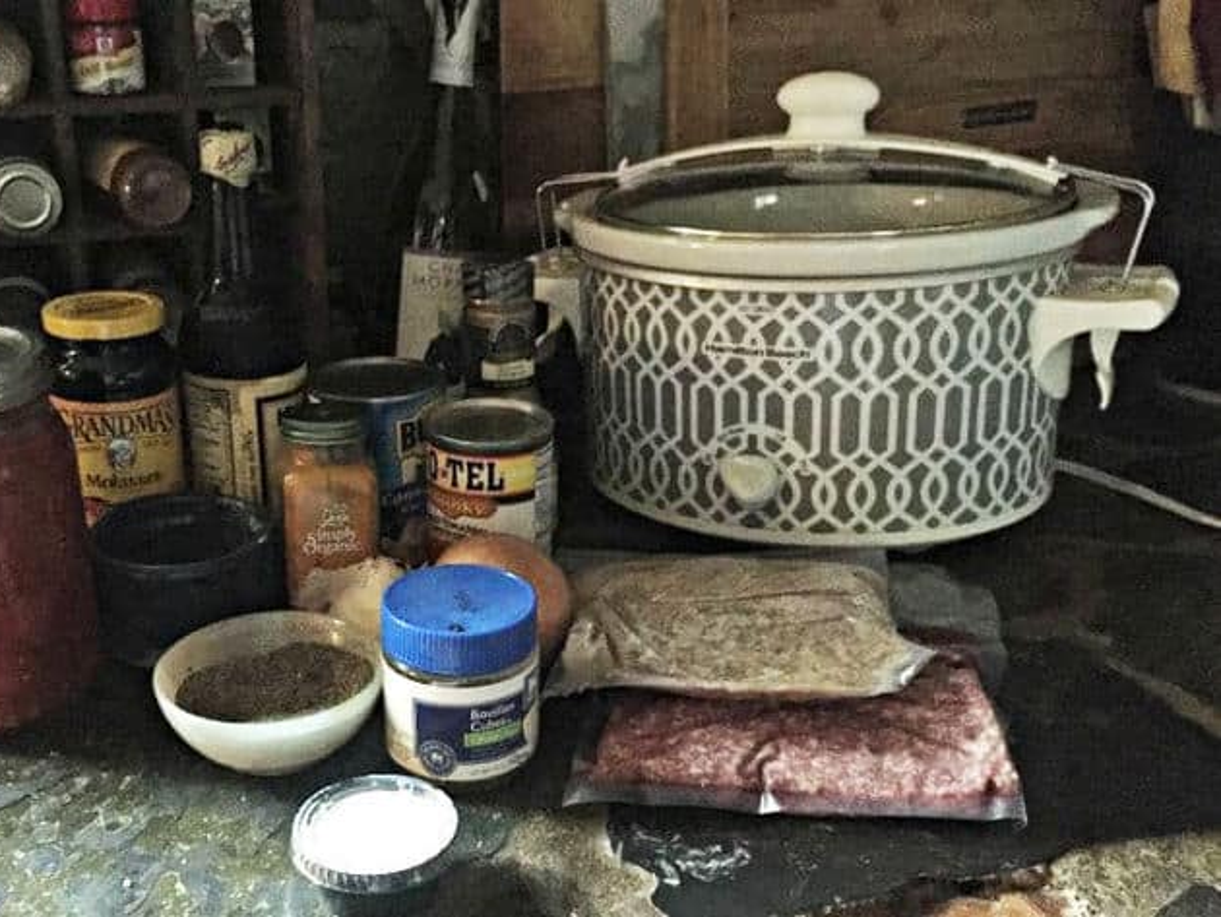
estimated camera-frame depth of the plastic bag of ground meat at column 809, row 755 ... 1040 millimetres
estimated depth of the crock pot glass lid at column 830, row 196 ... 1278 millimetres
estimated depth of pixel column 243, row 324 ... 1192 millimetres
